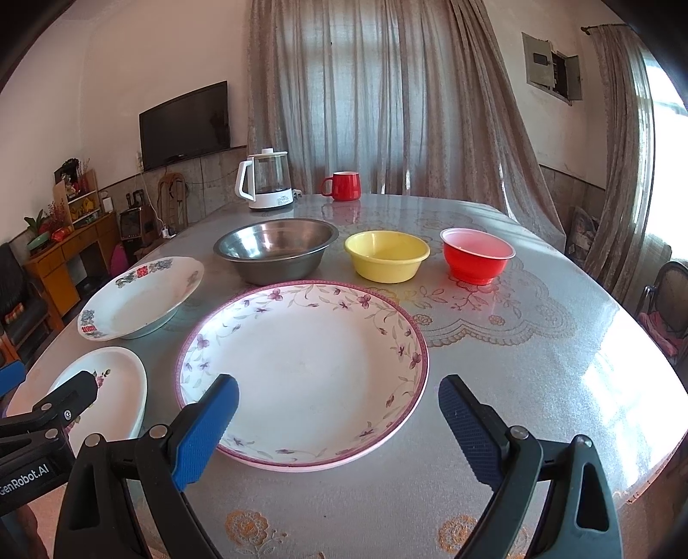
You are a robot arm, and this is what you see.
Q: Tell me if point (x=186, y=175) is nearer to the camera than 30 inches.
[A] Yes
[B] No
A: B
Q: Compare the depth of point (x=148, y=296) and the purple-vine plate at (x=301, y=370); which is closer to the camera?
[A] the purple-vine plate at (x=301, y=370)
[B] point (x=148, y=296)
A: A
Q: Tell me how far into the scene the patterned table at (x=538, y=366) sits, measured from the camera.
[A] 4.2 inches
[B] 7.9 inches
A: B
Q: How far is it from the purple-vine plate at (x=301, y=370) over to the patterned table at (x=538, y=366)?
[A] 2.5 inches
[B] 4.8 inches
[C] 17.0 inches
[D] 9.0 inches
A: D
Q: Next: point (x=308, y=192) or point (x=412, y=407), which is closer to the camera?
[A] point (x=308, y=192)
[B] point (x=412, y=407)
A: B
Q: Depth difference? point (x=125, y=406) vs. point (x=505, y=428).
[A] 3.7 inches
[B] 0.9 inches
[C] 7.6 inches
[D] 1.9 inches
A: A
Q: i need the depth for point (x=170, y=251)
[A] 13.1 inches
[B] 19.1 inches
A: B
